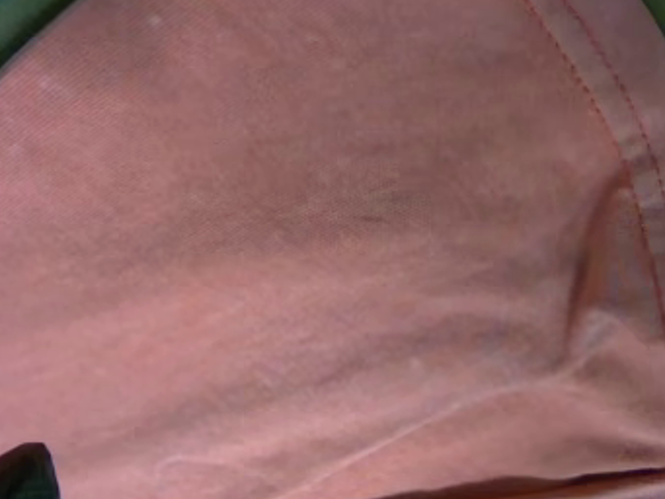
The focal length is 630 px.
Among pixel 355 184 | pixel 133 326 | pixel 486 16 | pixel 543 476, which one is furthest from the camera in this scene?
pixel 543 476

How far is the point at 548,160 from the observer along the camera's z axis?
0.489ft

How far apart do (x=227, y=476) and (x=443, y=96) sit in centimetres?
13.8

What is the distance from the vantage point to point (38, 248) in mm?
162

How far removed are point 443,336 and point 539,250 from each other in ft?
0.118

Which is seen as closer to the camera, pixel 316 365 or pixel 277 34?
pixel 277 34

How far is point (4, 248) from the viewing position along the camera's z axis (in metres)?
0.162

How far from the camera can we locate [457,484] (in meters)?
0.208

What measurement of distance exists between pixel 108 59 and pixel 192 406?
4.00 inches

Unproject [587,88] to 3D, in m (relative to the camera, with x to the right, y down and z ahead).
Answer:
(0.058, -0.036, 0.140)

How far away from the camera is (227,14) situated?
134 millimetres

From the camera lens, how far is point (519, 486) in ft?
0.685

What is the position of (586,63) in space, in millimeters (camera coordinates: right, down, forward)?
(56, -41, 137)

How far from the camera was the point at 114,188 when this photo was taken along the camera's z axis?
154 mm

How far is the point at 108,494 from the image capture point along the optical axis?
0.687 feet

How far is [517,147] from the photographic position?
0.148 meters

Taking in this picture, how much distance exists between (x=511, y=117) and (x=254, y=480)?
140 millimetres

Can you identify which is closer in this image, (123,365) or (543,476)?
(123,365)

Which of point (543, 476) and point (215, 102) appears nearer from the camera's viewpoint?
point (215, 102)

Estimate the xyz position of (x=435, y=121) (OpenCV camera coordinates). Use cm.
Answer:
(2.4, -2.9, 14.5)

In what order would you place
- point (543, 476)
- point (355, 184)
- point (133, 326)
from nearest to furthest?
point (355, 184) → point (133, 326) → point (543, 476)

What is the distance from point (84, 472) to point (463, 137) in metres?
0.158

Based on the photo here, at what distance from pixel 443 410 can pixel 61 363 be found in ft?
0.367
